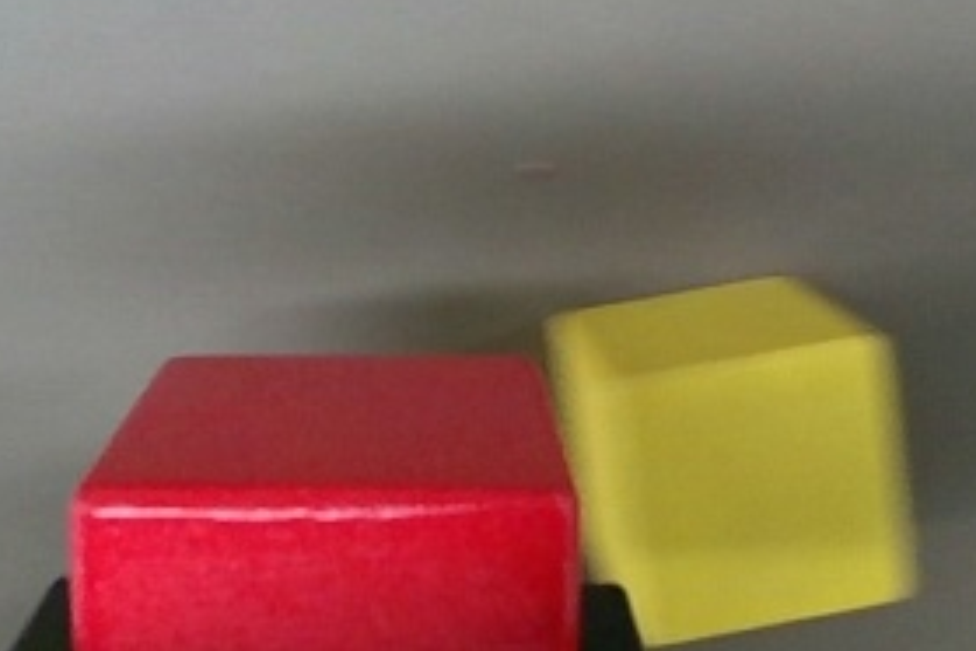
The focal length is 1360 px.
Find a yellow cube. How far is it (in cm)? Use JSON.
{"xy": [732, 414], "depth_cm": 23.0}
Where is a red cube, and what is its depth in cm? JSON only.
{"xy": [327, 547], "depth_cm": 13.5}
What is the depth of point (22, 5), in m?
0.260
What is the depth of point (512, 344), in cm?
27.7
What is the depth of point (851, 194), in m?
0.279
